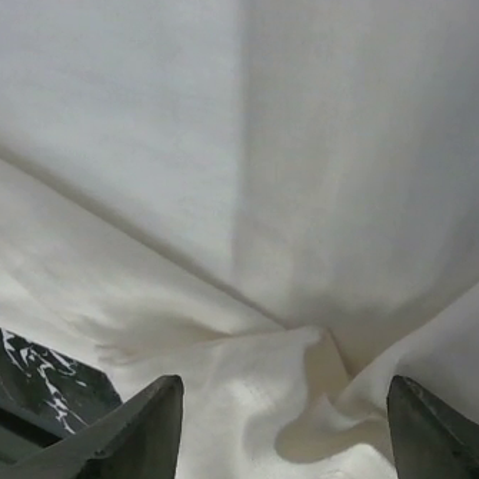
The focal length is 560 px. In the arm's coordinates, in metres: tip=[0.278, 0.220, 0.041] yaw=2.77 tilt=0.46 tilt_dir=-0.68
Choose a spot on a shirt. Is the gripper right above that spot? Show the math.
Shirt: pixel (313, 422)
Where the gripper would land: (309, 344)
Gap right in the picture ~ 0.008 m
Gap up in the picture ~ -0.014 m
Picture right, in the arm's axes = (cos(yaw), sin(yaw)) = (cos(2.77), sin(2.77)) = (-0.932, 0.363)
Picture up, in the arm's axes = (-sin(yaw), cos(yaw)) = (-0.363, -0.932)
Move = gap right * picture right + gap up * picture up = 0.008 * (-0.932, 0.363) + (-0.014) * (-0.363, -0.932) = (-0.002, 0.016) m
New position = tip + move = (0.278, 0.220) + (-0.002, 0.016) = (0.276, 0.236) m
Distance to move = sqrt((-0.002)**2 + 0.016**2) = 0.016 m
Lined up (within 0.02 m)? 0.016 < 0.02, so yes
